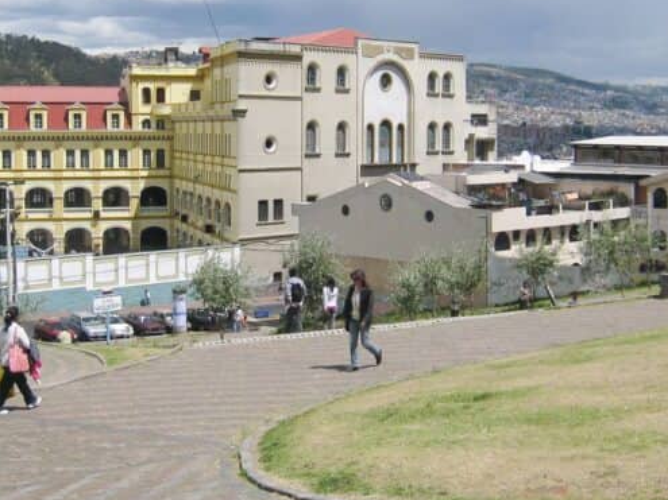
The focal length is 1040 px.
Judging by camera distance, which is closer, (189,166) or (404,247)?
(404,247)

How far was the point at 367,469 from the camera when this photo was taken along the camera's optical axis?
33.4ft

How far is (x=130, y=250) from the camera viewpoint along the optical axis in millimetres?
71872

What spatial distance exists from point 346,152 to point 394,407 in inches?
1894

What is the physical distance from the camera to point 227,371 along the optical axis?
17.2 meters

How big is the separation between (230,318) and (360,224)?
9.89 meters

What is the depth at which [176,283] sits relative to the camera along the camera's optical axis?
51.2 m

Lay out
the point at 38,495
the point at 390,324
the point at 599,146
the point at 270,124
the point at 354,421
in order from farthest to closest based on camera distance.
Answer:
the point at 599,146, the point at 270,124, the point at 390,324, the point at 354,421, the point at 38,495

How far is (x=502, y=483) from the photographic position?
917cm

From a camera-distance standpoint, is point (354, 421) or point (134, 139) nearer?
point (354, 421)

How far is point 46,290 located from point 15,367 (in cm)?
3392

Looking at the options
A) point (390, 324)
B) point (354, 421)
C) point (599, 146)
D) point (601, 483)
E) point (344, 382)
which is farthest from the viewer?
point (599, 146)

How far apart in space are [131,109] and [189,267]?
77.5ft

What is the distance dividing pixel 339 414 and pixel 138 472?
2.91 meters

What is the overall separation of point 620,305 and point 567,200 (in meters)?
26.3

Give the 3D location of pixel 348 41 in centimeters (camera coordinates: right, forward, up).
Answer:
(88, 6141, 1246)

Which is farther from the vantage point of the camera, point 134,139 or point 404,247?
point 134,139

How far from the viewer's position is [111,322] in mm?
41421

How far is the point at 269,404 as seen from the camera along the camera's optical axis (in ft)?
47.3

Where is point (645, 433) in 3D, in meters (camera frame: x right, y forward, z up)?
(2.95, 10.04, -1.73)

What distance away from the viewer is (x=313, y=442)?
1159 cm

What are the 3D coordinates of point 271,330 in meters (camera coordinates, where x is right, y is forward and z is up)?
(-2.00, 33.97, -2.58)

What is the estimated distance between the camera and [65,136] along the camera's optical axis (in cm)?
6991
